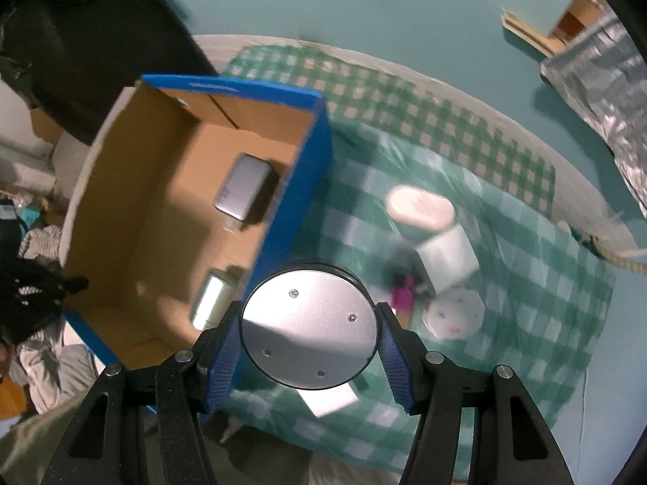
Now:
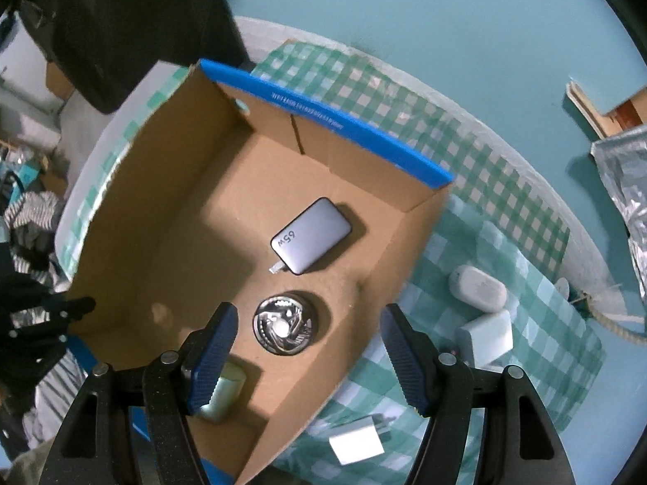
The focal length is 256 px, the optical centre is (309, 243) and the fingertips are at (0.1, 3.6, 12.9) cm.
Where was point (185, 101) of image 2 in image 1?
[137, 110]
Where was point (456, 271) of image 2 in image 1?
[387, 193]
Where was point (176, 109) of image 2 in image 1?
[132, 117]
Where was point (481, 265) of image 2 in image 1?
[419, 186]
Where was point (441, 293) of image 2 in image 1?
[383, 220]
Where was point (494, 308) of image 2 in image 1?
[441, 223]
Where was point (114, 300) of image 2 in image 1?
[106, 283]
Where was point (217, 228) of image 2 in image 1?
[179, 206]
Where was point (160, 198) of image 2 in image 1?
[132, 190]
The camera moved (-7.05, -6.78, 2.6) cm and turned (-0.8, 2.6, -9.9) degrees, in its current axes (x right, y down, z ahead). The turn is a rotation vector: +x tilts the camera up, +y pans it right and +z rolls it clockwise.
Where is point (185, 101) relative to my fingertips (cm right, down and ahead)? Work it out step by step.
In image 1: (137, 110)
Lens distortion: too large to triangulate
Depth by eye ~ 18.1 cm
Right of the camera ~ -11.0 cm
Down from the camera ~ -12.5 cm
From the fingertips = (right, down, depth) - fingertips = (-11.0, -12.5, 18.1) - (0.1, 3.6, 12.9) = (-11.1, -16.1, 5.2) cm
Would closing now pinch that exact spot? no
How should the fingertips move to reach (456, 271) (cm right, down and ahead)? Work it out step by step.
In image 1: (387, 193)
Lens distortion: too large to triangulate
Depth by eye ~ 22.8 cm
Right of the camera ~ 14.9 cm
Down from the camera ~ 2.8 cm
From the fingertips = (right, down, depth) - fingertips = (14.9, 2.8, 22.8) - (0.1, 3.6, 12.9) = (14.8, -0.8, 9.9) cm
Would closing now pinch that exact spot? no
